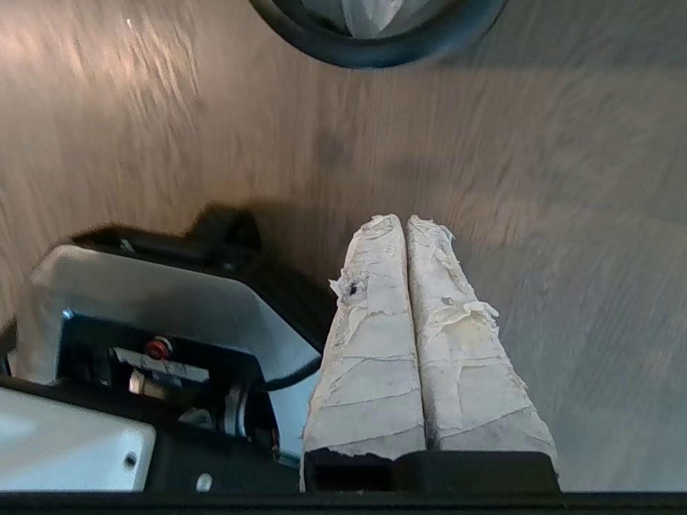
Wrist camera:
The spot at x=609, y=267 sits 26.1 inches from the camera.
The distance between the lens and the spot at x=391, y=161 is 26.6 inches.
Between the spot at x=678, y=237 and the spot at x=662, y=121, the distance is 6.6 inches.
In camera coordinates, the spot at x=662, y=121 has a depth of 22.6 inches.
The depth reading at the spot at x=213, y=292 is 20.8 inches.
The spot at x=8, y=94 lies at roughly 31.0 inches from the camera.
